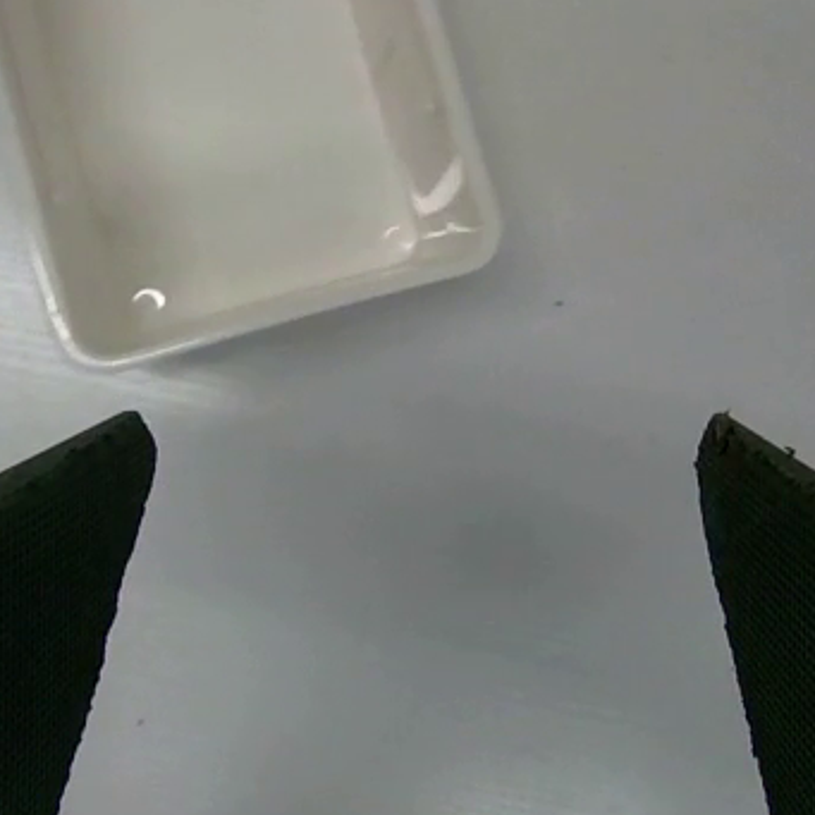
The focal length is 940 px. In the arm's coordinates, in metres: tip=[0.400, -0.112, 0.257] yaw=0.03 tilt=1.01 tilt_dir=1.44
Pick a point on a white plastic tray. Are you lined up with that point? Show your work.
White plastic tray: pixel (252, 149)
Spot straight below the gripper: (300, 424)
Gap right in the image ~ -0.023 m
Gap up in the image ~ 0.111 m
Image right, in the arm's axes = (cos(yaw), sin(yaw)) = (cos(0.03), sin(0.03)) = (1.000, 0.030)
Image up, in the arm's axes = (-sin(yaw), cos(yaw)) = (-0.030, 1.000)
Move = gap right * image right + gap up * image up = -0.023 * (1.000, 0.030) + 0.111 * (-0.030, 1.000) = (-0.026, 0.110) m
Target = tip + move = (0.400, -0.112) + (-0.026, 0.110) = (0.374, -0.002) m
Length of the move = sqrt((-0.026)**2 + 0.110**2) = 0.113 m
Lined up (within 0.02 m)? 0.113 >= 0.02, so no
